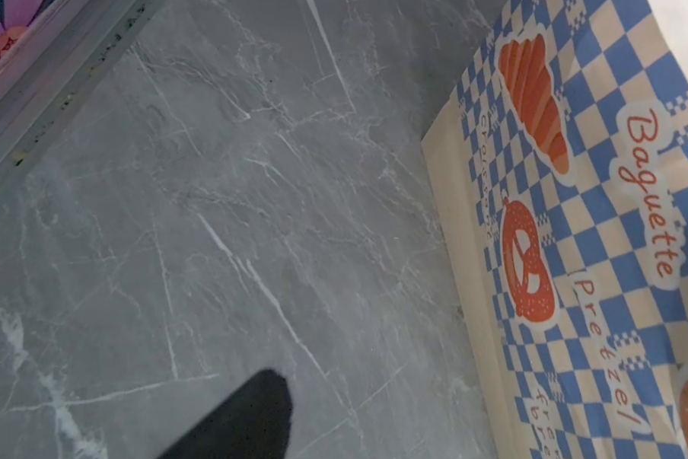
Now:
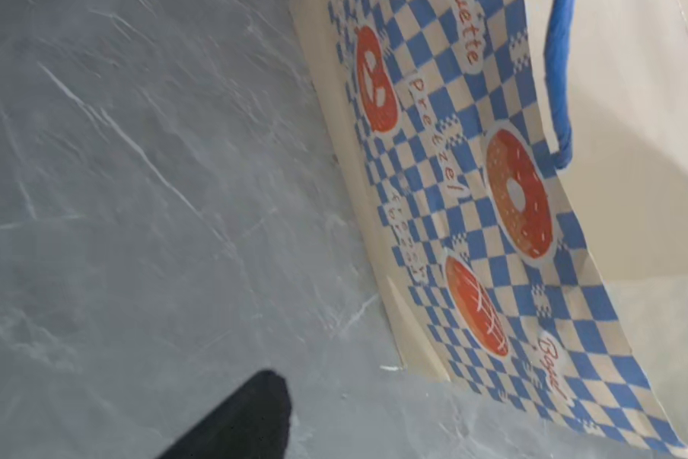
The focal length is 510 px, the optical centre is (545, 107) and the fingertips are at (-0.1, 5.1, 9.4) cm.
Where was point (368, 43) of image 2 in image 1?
[521, 221]
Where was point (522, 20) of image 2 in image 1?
out of view
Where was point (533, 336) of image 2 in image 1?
out of view
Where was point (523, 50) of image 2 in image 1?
out of view
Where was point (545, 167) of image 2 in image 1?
out of view
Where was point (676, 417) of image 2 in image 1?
out of view
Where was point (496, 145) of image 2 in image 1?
out of view
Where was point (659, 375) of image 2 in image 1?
out of view
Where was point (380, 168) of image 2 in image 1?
[524, 358]
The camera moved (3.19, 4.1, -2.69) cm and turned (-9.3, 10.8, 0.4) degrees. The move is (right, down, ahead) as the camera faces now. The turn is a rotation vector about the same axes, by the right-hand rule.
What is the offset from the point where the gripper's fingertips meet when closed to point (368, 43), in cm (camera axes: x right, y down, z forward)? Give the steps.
Same point in image 1: (521, 221)
Lens distortion: small, but non-square pixels can throw off triangulation
Depth ~ 24.2 cm
Right of the camera ~ -8.4 cm
Down from the camera ~ -2.8 cm
From the fingertips = (right, down, depth) - fingertips = (-8.4, -2.8, 24.2) - (-0.1, 5.1, 9.4) = (-8.3, -7.9, 14.8) cm
Between the fingers? no
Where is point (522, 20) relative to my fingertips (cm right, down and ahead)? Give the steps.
Same point in image 1: out of view, so can't triangulate
Depth ~ 15.6 cm
Right of the camera ~ -0.7 cm
Down from the camera ~ -2.5 cm
From the fingertips = (right, down, depth) - fingertips = (-0.7, -2.5, 15.6) - (-0.1, 5.1, 9.4) = (-0.6, -7.6, 6.2) cm
Between the fingers? no
